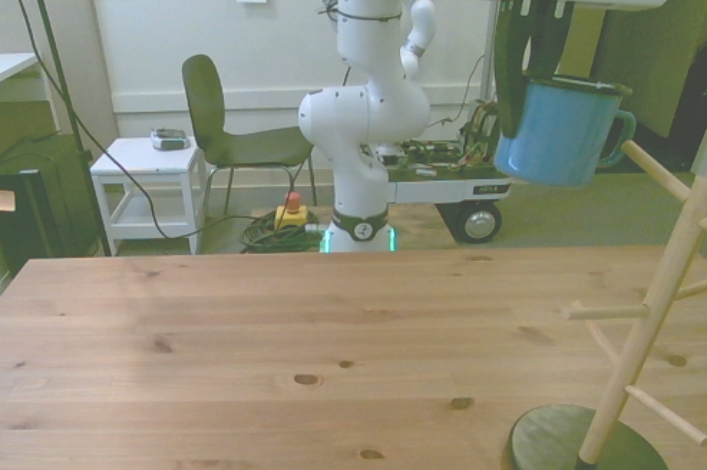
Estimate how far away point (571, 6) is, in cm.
41.9
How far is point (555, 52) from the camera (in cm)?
43.0
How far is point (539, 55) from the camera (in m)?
0.430
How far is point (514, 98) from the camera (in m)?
0.440
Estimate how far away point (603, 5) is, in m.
0.442
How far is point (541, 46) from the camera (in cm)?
42.8
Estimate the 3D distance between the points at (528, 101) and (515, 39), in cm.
4.8
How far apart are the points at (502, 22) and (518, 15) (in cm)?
1.3
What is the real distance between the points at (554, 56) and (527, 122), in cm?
5.1
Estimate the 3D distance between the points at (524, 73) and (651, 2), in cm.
10.3
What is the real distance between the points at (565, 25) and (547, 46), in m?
0.019
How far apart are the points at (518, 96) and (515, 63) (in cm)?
2.5
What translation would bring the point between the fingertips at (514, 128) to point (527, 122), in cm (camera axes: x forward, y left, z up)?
-1.2, -0.5, 0.1
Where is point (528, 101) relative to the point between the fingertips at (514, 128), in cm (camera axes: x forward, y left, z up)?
-1.7, -0.4, 1.6
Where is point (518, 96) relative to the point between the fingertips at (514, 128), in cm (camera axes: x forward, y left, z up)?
-2.0, 0.5, 1.9
